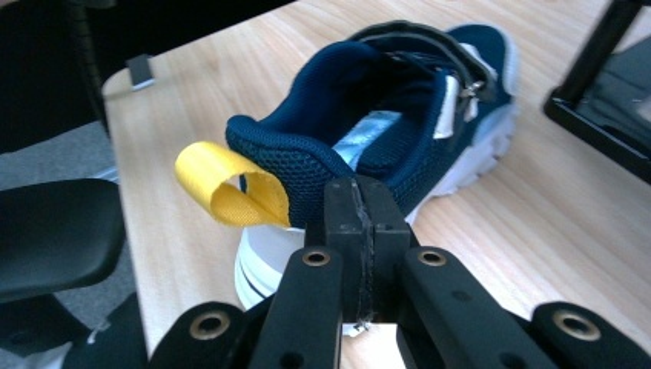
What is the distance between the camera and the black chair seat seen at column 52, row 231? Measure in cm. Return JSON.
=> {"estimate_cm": 24}
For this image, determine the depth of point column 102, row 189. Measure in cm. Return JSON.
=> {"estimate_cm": 26}
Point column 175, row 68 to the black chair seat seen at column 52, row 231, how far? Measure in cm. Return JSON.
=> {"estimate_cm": 17}
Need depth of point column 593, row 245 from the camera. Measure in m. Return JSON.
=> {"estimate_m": 0.17}
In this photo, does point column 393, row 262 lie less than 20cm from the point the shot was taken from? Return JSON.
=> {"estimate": true}
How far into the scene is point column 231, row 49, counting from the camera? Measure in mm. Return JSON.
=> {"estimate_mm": 320}
